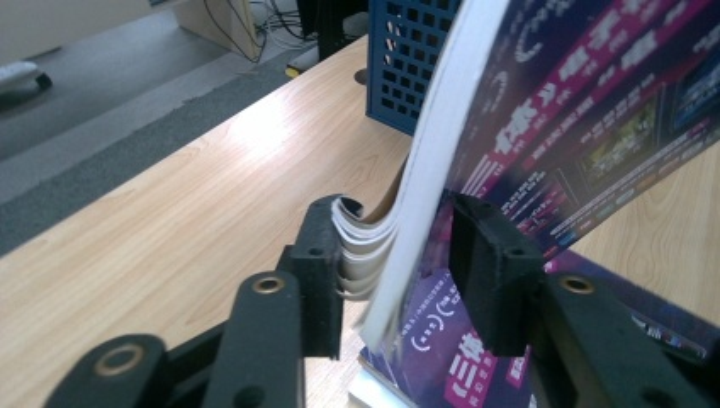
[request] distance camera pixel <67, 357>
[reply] 11 in.
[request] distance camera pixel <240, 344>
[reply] 2 in.
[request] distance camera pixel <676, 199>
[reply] 15 in.
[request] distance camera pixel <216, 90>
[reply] 60 in.
